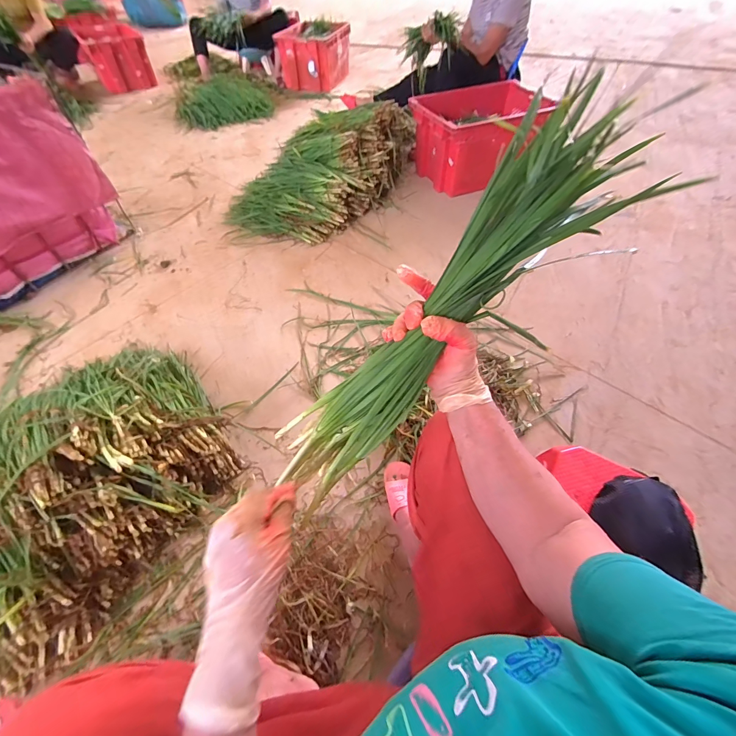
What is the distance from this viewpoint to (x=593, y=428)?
0.964 metres

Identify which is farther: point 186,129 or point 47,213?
point 186,129

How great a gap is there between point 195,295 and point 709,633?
4.681 ft

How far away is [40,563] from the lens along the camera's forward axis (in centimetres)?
67.3

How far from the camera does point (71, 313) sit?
4.067ft

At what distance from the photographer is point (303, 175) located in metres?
1.541

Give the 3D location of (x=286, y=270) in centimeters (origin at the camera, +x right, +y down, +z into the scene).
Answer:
(-32.0, -38.3, 136.2)

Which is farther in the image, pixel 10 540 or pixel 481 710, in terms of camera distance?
pixel 10 540

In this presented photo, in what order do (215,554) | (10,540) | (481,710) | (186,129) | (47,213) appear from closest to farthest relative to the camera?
1. (481,710)
2. (215,554)
3. (10,540)
4. (47,213)
5. (186,129)

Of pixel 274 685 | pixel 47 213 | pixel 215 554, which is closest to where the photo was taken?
pixel 215 554

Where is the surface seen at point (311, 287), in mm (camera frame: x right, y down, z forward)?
(-212, -304, 1301)

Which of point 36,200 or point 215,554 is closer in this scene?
point 215,554

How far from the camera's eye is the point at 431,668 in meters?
0.280

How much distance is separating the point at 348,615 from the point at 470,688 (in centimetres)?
55.5

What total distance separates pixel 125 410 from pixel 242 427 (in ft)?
0.900

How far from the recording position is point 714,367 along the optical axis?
3.640ft

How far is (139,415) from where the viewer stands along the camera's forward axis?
2.648 feet

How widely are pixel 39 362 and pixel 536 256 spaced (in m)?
1.436

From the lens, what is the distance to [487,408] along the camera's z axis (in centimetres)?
41.4

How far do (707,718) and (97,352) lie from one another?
1444 mm

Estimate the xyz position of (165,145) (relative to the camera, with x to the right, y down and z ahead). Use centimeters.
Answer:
(-122.9, -135.1, 209.8)

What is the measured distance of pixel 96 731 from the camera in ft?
1.040

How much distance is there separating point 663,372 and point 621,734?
1.238 metres
